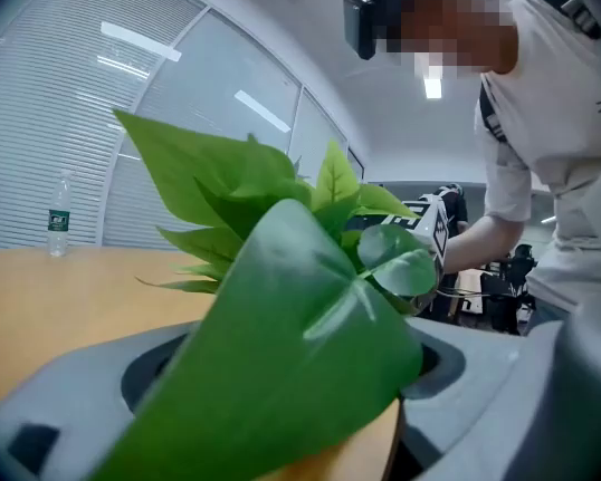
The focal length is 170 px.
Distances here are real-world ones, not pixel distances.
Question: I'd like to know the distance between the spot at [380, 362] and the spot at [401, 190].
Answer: 341 cm

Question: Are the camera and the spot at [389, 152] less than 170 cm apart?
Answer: no

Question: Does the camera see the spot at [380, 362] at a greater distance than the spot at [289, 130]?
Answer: no

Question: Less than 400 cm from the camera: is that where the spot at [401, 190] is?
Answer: yes

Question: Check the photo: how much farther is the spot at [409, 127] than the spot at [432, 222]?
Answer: 208 cm

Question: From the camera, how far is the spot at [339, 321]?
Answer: 6 cm

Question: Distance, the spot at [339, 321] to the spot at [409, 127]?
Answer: 351 cm

